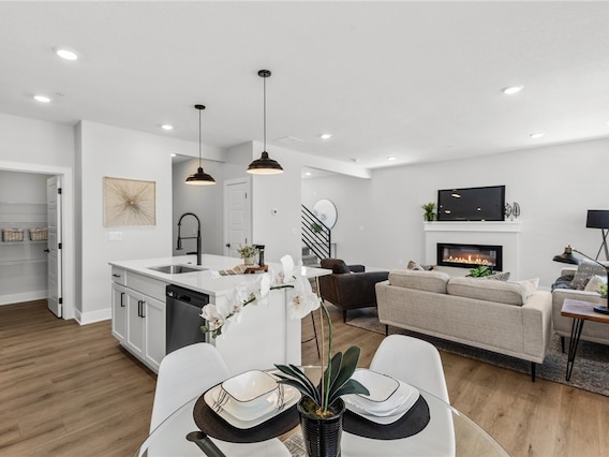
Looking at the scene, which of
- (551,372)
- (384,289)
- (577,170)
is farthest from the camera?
(577,170)

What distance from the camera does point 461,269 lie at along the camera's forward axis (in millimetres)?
7041

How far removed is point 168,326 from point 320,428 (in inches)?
78.1

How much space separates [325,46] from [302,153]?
12.7 ft

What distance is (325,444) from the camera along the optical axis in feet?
2.82

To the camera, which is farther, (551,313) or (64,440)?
(551,313)

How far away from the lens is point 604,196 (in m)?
5.65

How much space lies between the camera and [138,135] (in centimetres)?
477

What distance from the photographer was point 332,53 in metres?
2.64

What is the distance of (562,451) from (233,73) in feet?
11.6

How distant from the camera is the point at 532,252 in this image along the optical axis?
635 cm

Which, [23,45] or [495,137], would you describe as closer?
[23,45]

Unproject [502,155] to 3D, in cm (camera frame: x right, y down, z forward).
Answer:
(389, -145, 665)

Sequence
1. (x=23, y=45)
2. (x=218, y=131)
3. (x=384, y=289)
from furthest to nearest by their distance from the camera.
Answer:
(x=218, y=131) → (x=384, y=289) → (x=23, y=45)

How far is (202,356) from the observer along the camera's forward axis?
4.87ft

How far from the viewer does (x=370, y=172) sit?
8.56 meters

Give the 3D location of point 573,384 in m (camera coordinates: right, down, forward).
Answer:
(2.15, 1.25, 2.72)

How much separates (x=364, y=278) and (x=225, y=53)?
122 inches

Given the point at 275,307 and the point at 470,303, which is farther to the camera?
the point at 470,303

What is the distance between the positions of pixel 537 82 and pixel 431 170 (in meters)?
4.42

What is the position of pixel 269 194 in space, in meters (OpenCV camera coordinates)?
(-0.61, -0.58, 5.67)

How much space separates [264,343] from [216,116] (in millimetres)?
2961

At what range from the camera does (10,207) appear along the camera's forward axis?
5083mm
